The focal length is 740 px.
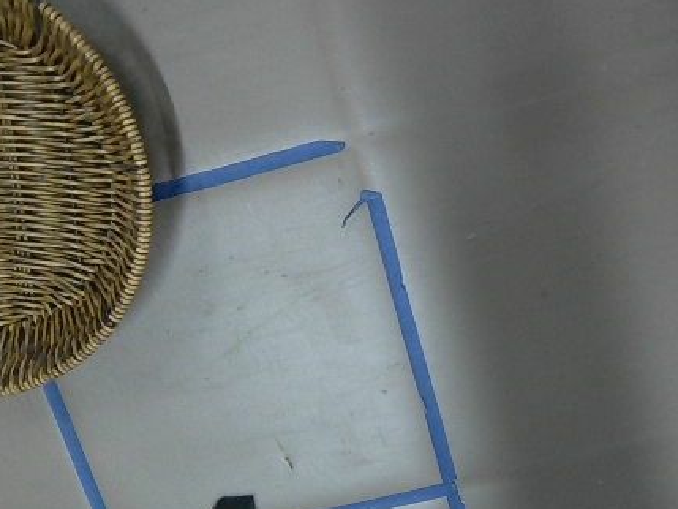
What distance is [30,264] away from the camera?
1.568 ft

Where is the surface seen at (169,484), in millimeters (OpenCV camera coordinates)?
(-115, 157, 515)

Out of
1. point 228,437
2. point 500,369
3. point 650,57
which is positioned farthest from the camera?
point 228,437

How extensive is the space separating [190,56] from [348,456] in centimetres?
27.1

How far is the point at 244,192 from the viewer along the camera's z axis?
0.458 meters

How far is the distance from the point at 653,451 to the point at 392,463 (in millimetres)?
174

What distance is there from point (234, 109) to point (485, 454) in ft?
0.894

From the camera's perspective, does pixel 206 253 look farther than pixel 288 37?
Yes

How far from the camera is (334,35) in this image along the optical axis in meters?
0.429

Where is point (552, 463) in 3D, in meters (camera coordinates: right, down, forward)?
(0.142, 0.140, 0.479)

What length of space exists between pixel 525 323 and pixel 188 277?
0.702ft

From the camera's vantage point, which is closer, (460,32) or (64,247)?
(460,32)

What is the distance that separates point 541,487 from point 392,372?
0.427ft

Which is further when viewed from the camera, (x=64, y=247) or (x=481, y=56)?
(x=64, y=247)

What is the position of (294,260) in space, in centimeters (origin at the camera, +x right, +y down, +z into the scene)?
(-2.7, 0.4, 46.5)

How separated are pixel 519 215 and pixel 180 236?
208 mm

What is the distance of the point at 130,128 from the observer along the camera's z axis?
16.45 inches

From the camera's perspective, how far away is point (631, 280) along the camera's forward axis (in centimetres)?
44.3

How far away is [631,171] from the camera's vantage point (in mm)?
427

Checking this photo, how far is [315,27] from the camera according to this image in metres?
0.429

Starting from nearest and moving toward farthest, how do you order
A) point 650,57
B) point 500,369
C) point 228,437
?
point 650,57 < point 500,369 < point 228,437

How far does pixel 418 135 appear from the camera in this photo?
437mm

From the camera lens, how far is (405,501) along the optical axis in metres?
0.499
